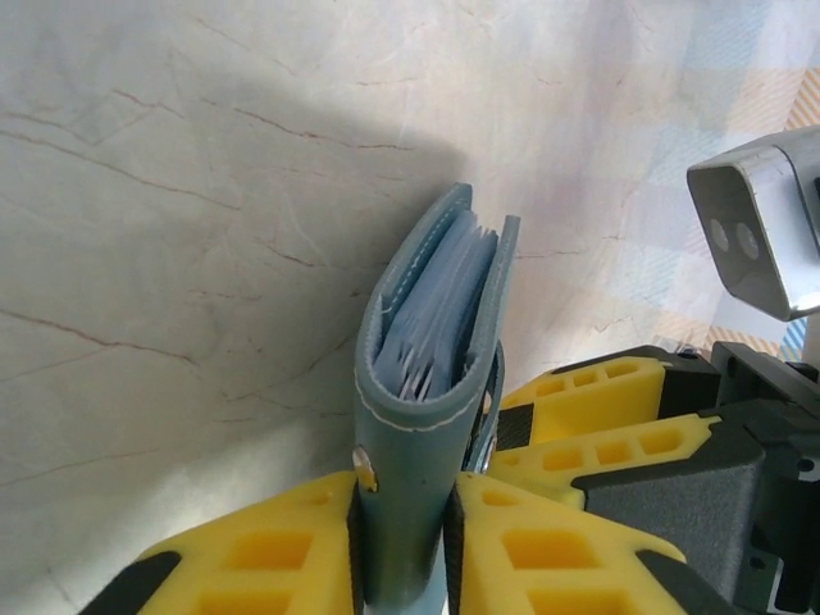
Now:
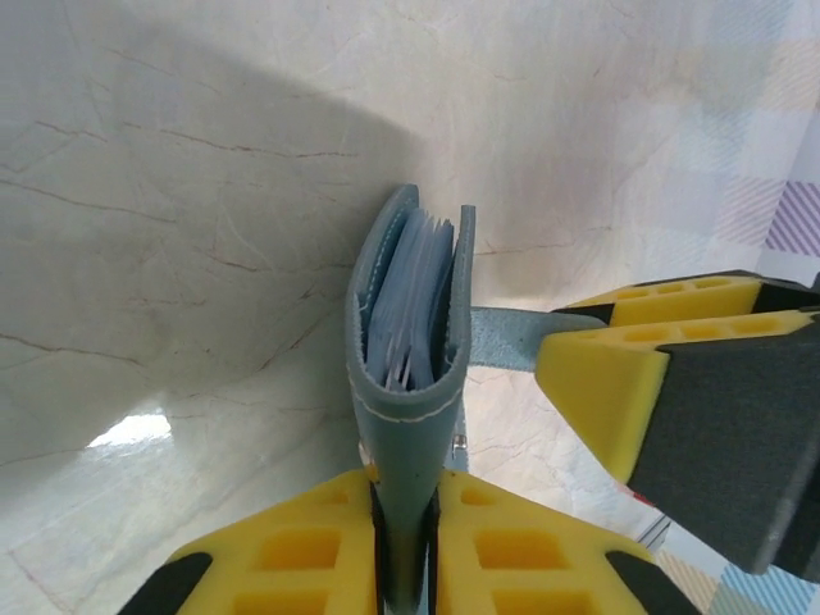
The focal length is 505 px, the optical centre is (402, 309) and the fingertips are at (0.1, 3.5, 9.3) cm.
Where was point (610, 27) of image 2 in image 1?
[634, 38]
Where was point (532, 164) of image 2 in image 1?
[560, 171]
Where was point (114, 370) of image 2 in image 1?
[168, 369]
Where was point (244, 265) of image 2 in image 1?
[300, 260]
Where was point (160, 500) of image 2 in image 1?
[201, 511]
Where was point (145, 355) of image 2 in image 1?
[199, 353]
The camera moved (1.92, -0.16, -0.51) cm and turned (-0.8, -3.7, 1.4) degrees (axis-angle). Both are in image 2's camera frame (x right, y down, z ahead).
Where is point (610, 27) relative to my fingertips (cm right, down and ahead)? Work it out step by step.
Same point in image 1: (634, 38)
Lens distortion: small
Corrected for the turn = (634, 38) rotated by (0.8, 3.7, -1.4) degrees = (670, 14)
Disparity in x = 670 - 610 = 60 px
Pixels from centre = 670 - 402 = 268 px
Depth = (focal length * move right - pixels from centre * move ahead) / disparity = (505 * 1.92 - 268 * (-0.51)) / 60 = (969.6 - (-136.68)) / 60 = 1106.28 / 60 = 18.4 cm
Right of the camera ≈ 7.7 cm
Down from the camera ≈ -10.4 cm
Offset = (right, down, depth) - fingertips = (7.7, -10.4, 18.4) - (0.1, 3.5, 9.3) = (7.6, -13.9, 9.1) cm
Between the fingers? no
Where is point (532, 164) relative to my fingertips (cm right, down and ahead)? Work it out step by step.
Same point in image 1: (560, 171)
Lens distortion: small
Corrected for the turn = (560, 171) rotated by (0.8, 3.7, -1.4) degrees = (594, 156)
Disparity in x = 594 - 532 = 62 px
Pixels from centre = 594 - 402 = 192 px
Depth = (focal length * move right - pixels from centre * move ahead) / disparity = (505 * 1.92 - 192 * (-0.51)) / 62 = (969.6 - (-97.92)) / 62 = 1067.52 / 62 = 17.2 cm
Right of the camera = (x - centre x) * depth / focal length = (532 - 402) * 17.2 / 505 = 4.4 cm
Down from the camera = (y - centre y) * depth / focal length = (164 - 309) * 17.2 / 505 = -4.9 cm
Offset = (right, down, depth) - fingertips = (4.4, -4.9, 17.2) - (0.1, 3.5, 9.3) = (4.3, -8.4, 7.9) cm
Between the fingers? no
